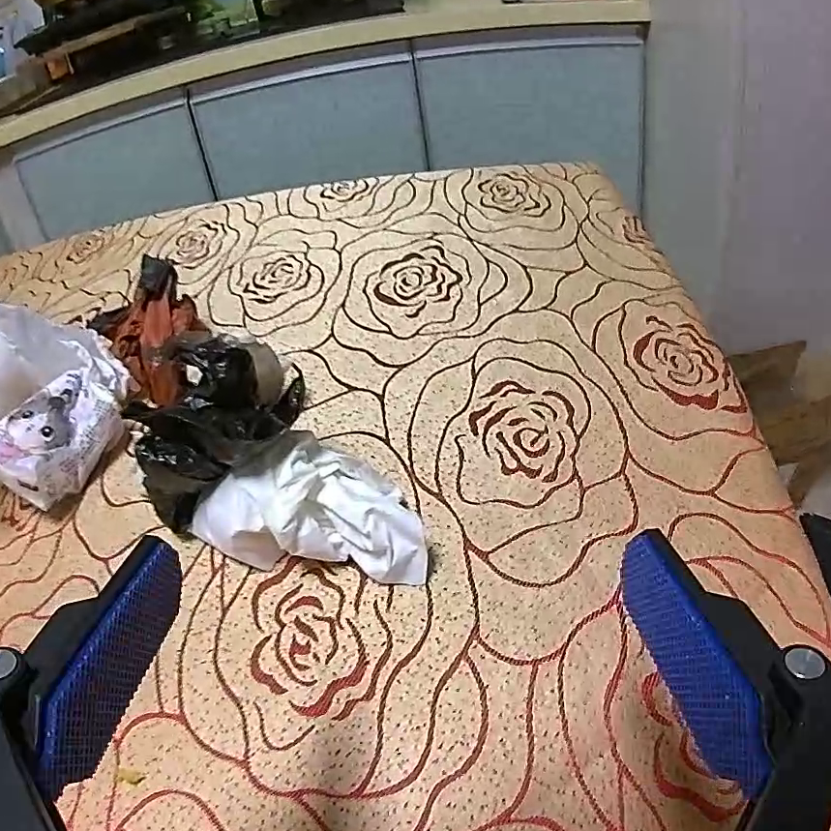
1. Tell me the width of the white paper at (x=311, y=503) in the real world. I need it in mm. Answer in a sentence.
To grasp the white paper at (x=311, y=503), the gripper must open about 44 millimetres.
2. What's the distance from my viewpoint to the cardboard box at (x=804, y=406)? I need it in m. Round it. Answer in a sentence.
The cardboard box at (x=804, y=406) is at a depth of 0.79 metres.
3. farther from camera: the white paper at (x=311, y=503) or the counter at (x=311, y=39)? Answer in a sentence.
From the camera's viewpoint, the farther of the white paper at (x=311, y=503) and the counter at (x=311, y=39) is the counter.
